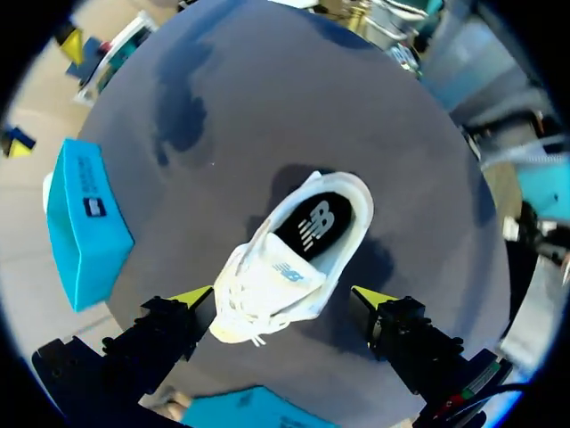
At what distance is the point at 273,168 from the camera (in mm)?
262

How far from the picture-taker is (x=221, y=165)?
27.2 cm

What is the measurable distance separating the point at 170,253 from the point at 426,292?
1.504 ft

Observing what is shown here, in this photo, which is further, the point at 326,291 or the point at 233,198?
the point at 233,198

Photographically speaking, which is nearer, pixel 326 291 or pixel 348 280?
pixel 326 291

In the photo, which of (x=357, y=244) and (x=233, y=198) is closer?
(x=357, y=244)

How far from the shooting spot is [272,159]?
0.860 ft

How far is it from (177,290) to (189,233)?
0.117 metres

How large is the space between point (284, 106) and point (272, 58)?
4.78 inches

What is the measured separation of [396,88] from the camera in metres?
0.229

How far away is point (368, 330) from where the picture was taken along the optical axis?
7.4 cm

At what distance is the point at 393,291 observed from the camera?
248 millimetres

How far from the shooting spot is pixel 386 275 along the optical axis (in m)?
0.249

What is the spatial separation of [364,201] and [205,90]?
335 millimetres

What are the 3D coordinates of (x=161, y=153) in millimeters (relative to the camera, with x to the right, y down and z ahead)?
(-229, -121, 286)

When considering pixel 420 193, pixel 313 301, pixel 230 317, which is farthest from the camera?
pixel 420 193

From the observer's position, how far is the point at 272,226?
0.573 ft

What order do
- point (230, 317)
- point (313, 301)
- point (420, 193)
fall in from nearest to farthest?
point (313, 301)
point (230, 317)
point (420, 193)

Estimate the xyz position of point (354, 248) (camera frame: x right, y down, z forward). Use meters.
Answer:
(0.069, 0.029, 0.172)

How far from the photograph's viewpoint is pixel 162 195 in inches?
11.34

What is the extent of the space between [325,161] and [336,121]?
6.8 centimetres

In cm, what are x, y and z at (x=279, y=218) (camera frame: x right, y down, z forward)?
(-0.4, 0.0, 17.9)

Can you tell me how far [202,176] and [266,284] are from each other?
205mm
